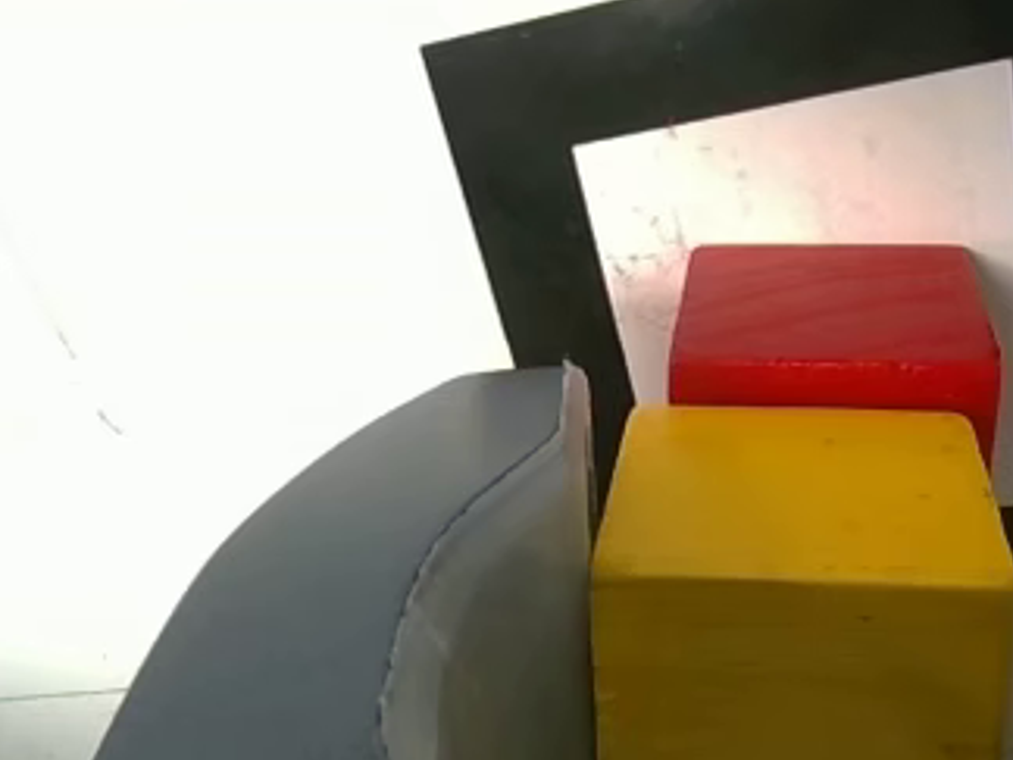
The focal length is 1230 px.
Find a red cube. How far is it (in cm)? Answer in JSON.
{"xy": [833, 326], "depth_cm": 15.4}
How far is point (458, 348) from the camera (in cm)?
19.9
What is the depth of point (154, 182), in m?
0.192
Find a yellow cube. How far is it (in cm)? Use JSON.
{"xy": [801, 633], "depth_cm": 11.2}
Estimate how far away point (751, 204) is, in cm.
17.8
